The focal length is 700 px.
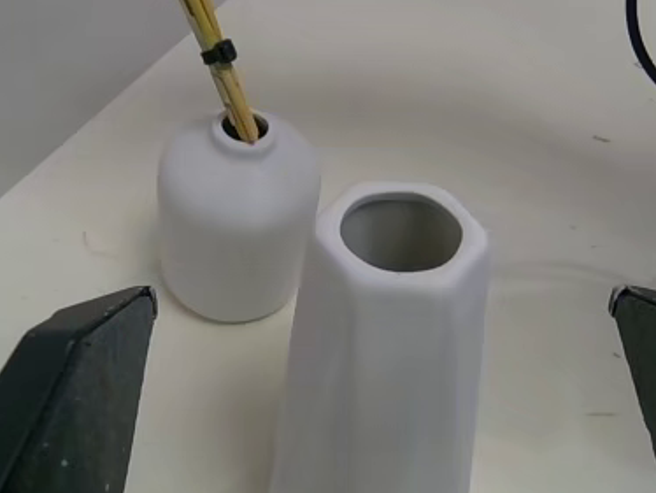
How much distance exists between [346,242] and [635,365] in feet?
0.281

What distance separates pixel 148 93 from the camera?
460 millimetres

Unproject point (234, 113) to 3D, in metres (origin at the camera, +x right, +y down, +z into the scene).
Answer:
(-0.038, -0.053, 0.277)

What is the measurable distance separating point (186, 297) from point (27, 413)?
0.828 feet

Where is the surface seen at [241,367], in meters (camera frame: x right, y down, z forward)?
(-0.038, 0.053, 0.298)

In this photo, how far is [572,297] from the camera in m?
0.336

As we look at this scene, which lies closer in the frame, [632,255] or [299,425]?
[299,425]

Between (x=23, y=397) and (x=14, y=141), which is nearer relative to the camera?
(x=23, y=397)

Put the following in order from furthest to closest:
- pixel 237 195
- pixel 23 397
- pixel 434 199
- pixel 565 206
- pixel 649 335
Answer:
1. pixel 565 206
2. pixel 237 195
3. pixel 434 199
4. pixel 649 335
5. pixel 23 397

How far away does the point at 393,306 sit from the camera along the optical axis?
16.7 centimetres

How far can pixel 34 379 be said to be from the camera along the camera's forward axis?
69mm

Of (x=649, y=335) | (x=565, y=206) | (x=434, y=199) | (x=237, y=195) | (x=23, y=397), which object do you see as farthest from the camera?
(x=565, y=206)

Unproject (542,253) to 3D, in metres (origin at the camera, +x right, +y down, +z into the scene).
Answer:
(0.111, 0.004, 0.359)

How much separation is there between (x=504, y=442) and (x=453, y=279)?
0.137 m

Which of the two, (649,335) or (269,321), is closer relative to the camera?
(649,335)

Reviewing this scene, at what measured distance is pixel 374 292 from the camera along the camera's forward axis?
0.165 metres

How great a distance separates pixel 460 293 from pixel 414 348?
2.0cm

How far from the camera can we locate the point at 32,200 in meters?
0.379

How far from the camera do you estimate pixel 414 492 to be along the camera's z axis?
0.209m

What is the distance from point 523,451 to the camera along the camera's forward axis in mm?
272

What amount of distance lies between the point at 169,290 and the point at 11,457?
27.5 centimetres

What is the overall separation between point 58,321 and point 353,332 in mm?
98

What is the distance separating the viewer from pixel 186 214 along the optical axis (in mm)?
287
